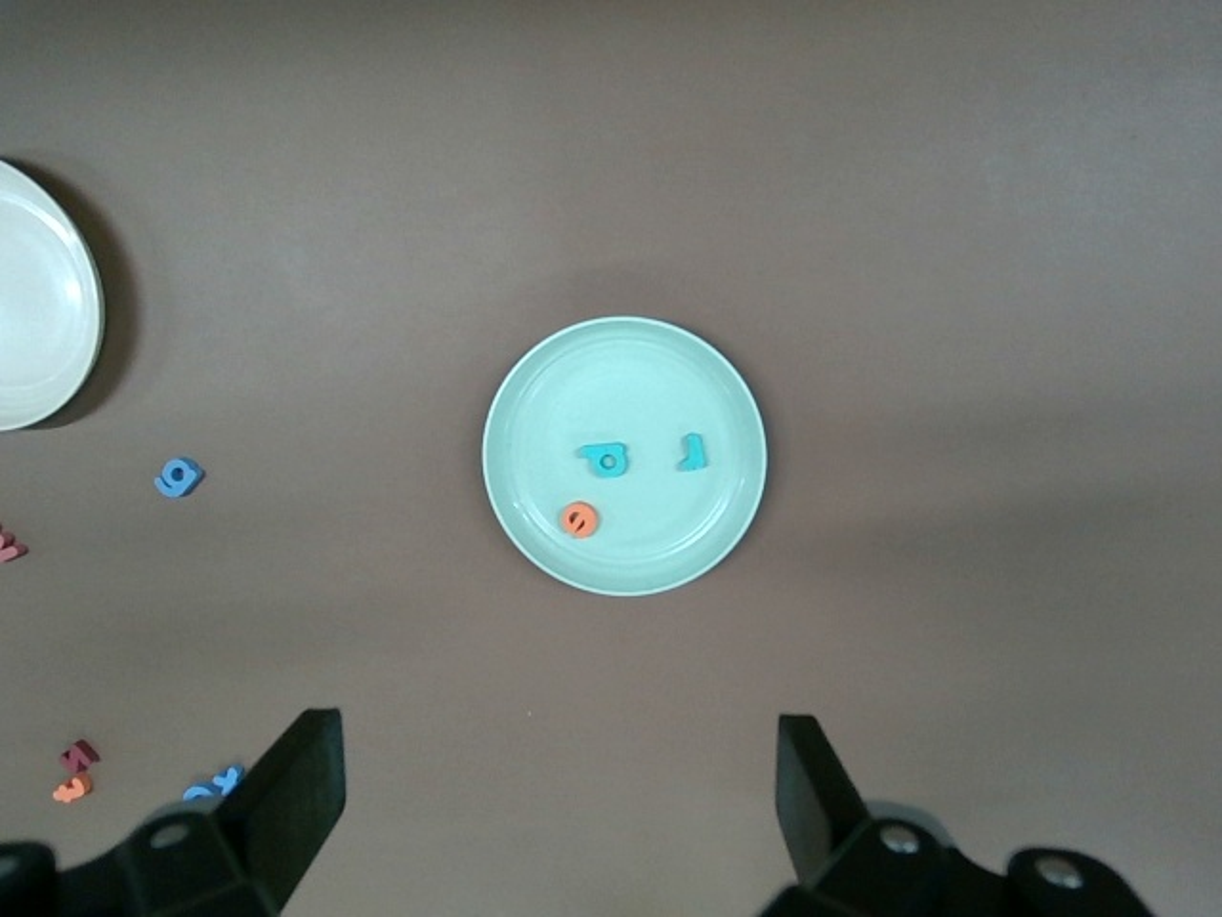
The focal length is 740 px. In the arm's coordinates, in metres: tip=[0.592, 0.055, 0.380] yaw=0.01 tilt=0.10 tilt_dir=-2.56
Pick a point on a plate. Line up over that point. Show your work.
Plate: at (625, 449)
Spot straight below the gripper: (641, 454)
Error right in the image ≈ -0.012 m
Error up in the image ≈ 0.004 m
Image right, in the arm's axes = (cos(yaw), sin(yaw)) = (cos(0.01), sin(0.01)) = (1.000, 0.010)
Image up, in the arm's axes = (-sin(yaw), cos(yaw)) = (-0.010, 1.000)
Move = error right × image right + error up × image up = -0.012 × (1.000, 0.010) + 0.004 × (-0.010, 1.000) = (-0.012, 0.004) m
Target = tip + move = (0.592, 0.055) + (-0.012, 0.004) = (0.580, 0.059) m
Distance to move = √((-0.012)² + 0.004²) = 0.013 m
Lined up before moving (within 0.02 m)? 0.013 < 0.02, so yes
